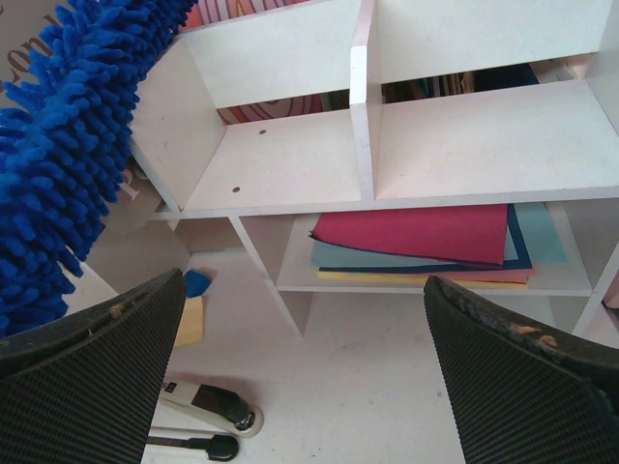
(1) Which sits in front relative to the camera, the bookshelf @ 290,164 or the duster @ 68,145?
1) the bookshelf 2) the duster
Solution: 2)
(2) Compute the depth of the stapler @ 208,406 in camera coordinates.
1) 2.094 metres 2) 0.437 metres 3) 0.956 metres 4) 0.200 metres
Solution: 2)
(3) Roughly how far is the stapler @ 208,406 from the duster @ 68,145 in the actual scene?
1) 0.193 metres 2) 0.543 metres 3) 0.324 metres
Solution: 3)
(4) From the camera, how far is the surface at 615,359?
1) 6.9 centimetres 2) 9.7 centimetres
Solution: 1)
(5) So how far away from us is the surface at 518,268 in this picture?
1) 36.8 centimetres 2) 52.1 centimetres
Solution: 1)
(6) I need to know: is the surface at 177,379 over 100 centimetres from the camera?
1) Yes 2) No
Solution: 2)
